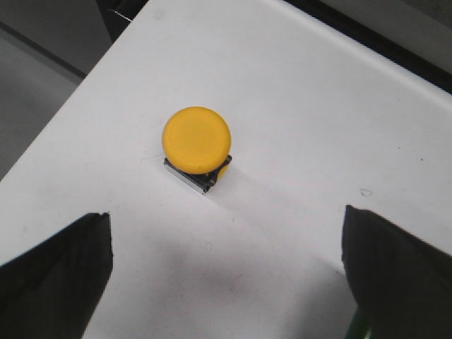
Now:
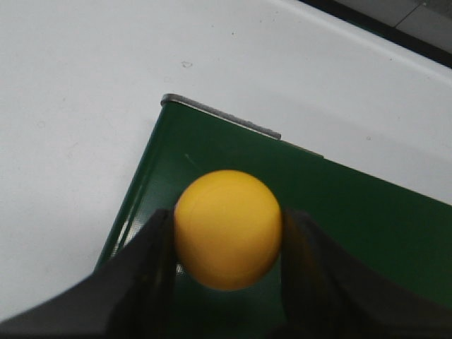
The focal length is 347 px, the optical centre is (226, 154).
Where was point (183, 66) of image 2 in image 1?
[362, 194]
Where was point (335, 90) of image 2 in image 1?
out of view
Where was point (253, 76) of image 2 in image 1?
[443, 216]
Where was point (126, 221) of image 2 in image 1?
out of view
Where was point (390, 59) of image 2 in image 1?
out of view
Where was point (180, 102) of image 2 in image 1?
hidden
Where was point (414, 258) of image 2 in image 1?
out of view
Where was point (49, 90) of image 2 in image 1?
[220, 208]
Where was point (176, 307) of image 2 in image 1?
on the gripper
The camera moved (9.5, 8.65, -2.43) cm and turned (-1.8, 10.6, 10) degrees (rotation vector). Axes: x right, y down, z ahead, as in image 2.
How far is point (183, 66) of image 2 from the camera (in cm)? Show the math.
Match in image 1: (362, 194)
Lens distortion: small
Without the rotation = (362, 194) rotated by (1.8, -10.6, -10) degrees = (296, 164)
Disparity in x = 296 - 183 = 113 px
Pixels from centre = 296 - 226 = 70 px
Depth = (focal length * move right - pixels from centre * move ahead) / disparity = (347 * 9.5 - 70 * (-2.43)) / 113 = (3296.5 - (-170.1)) / 113 = 3466.6 / 113 = 30.7 cm
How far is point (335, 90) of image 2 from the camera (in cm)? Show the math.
Match in image 1: out of view, so can't triangulate
Depth by eye ≈ 34.0 cm
